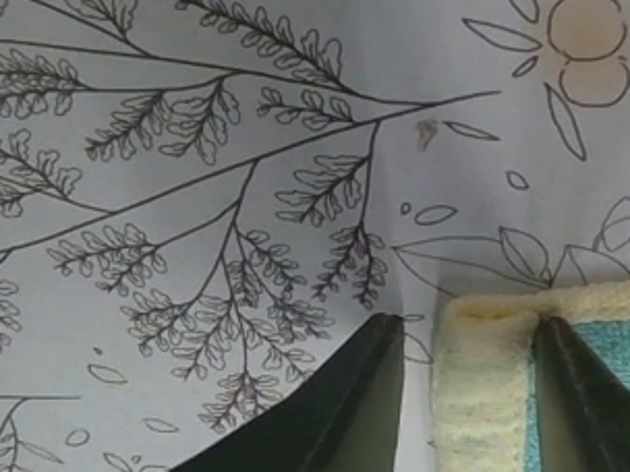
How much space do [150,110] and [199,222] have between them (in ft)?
0.067

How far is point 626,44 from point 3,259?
107 mm

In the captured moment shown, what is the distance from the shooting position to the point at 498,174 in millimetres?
131

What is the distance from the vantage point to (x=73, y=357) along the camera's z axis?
172mm

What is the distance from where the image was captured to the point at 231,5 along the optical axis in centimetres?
12.4

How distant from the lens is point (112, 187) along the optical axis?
14.7cm

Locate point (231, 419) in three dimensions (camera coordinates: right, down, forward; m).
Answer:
(-0.015, 0.035, 0.175)

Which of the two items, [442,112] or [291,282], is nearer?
[442,112]

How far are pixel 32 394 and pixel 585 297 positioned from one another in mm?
106

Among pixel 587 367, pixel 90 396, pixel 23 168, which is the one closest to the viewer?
pixel 587 367

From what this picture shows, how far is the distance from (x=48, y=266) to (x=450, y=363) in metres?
0.069

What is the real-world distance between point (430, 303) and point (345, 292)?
14 millimetres

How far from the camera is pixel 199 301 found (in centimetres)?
15.8

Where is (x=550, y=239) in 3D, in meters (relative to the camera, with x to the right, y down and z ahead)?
(0.037, 0.001, 0.137)

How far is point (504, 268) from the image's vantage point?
142 mm

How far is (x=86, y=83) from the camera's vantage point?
136mm

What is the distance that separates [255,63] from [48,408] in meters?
0.089

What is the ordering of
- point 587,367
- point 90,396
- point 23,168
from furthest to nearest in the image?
point 90,396 → point 23,168 → point 587,367

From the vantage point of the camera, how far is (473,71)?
0.122 metres

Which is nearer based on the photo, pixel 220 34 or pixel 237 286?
pixel 220 34

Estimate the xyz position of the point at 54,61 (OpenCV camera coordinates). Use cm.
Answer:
(-3.6, -2.5, 13.5)

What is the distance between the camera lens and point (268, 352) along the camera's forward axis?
0.162 metres

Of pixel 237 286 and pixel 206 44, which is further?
pixel 237 286
